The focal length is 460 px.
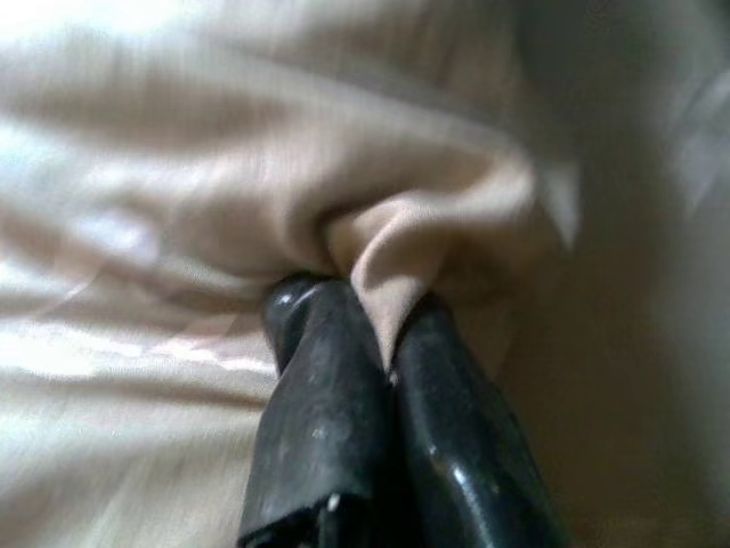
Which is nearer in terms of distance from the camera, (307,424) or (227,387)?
(307,424)

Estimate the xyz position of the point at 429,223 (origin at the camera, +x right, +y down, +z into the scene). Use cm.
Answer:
(1.0, -0.7, 7.1)

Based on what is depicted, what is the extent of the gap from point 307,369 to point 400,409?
0.014 meters

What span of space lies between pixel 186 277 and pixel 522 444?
6.8cm

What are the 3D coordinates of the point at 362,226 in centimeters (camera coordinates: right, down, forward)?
(-0.1, -0.7, 7.6)

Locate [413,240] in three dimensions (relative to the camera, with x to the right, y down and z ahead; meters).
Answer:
(0.007, -0.004, 0.071)

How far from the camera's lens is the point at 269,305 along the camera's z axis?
0.085 m

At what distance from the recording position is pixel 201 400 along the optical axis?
0.290 feet

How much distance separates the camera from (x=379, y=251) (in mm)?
72

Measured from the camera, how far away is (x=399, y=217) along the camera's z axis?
7.2 centimetres

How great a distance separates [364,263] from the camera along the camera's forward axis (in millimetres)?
72

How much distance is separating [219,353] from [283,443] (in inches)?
1.68

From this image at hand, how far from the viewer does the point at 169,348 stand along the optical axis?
0.309ft

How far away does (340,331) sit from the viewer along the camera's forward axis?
0.217ft

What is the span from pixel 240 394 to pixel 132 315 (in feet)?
0.095

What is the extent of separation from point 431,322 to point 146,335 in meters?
0.063

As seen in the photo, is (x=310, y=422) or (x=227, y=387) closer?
(x=310, y=422)

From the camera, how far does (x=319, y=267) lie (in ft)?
0.268

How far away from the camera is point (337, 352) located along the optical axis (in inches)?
2.49
